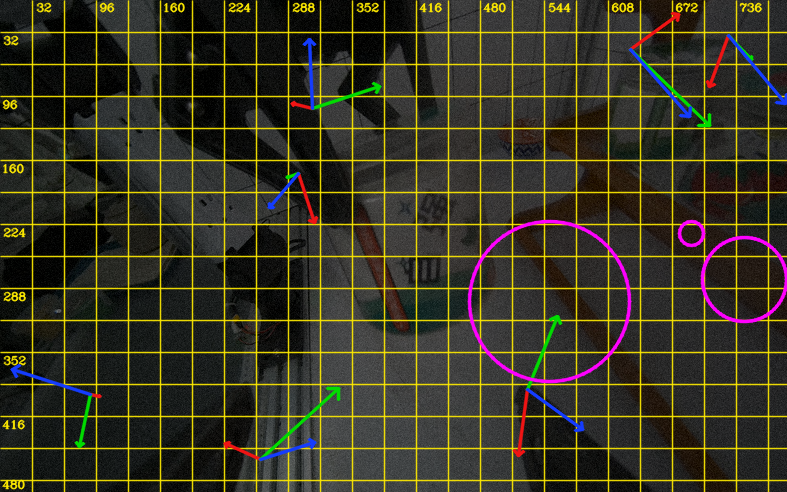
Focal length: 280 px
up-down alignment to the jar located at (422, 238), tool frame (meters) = up 0.046
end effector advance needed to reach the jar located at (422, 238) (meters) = 0.027
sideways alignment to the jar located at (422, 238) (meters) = right 0.013
